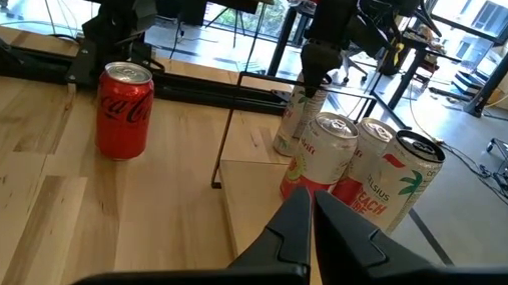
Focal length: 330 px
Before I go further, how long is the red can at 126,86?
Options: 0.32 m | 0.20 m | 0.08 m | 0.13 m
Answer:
0.13 m
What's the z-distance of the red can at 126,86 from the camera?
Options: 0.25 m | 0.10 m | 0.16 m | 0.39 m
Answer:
0.39 m
